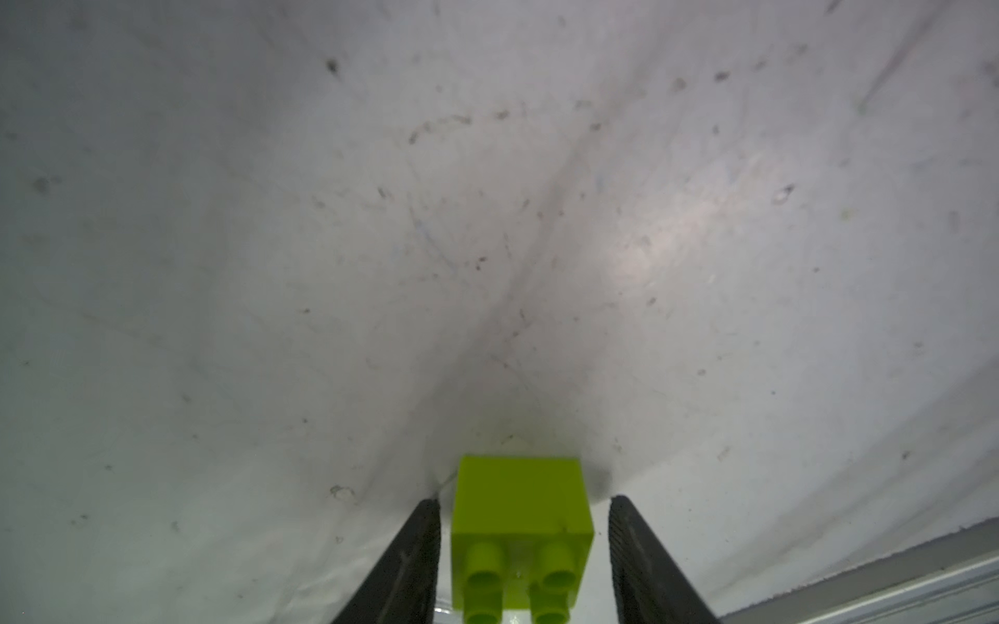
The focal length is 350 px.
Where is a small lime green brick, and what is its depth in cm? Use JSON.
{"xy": [522, 525], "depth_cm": 7.3}
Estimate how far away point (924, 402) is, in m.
0.088
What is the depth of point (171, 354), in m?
0.068
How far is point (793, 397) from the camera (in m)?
0.084
